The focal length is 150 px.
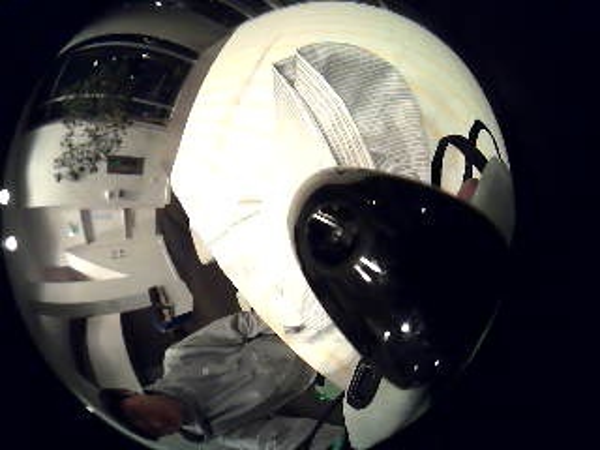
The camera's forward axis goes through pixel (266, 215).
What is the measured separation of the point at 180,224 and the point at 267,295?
2380mm

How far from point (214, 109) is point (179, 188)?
366 mm

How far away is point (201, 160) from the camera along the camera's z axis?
0.430m

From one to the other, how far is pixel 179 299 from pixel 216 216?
2.500 meters

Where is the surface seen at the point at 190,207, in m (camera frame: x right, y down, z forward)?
(-0.276, -0.029, 0.490)

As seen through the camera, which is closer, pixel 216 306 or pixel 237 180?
pixel 237 180

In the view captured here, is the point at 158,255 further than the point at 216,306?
Yes

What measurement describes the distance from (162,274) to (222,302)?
1609 millimetres

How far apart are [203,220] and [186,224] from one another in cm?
194.9

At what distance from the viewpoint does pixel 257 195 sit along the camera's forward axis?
0.274 meters

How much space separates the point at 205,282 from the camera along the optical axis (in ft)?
5.841

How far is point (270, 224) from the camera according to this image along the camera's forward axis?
255 mm

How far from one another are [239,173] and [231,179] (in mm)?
28

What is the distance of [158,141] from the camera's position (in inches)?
78.11

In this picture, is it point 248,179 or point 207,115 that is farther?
point 207,115

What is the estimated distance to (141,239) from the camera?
2576 millimetres

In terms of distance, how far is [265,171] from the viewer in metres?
0.262

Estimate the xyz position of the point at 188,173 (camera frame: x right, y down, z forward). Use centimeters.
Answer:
(-29.9, -16.1, 50.4)

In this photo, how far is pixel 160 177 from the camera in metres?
2.289

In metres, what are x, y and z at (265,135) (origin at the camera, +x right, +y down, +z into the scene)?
(-0.002, -0.153, 0.258)

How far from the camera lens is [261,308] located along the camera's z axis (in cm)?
28.7

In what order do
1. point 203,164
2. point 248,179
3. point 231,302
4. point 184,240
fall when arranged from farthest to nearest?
point 184,240 > point 231,302 > point 203,164 > point 248,179

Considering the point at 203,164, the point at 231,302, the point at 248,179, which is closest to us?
the point at 248,179
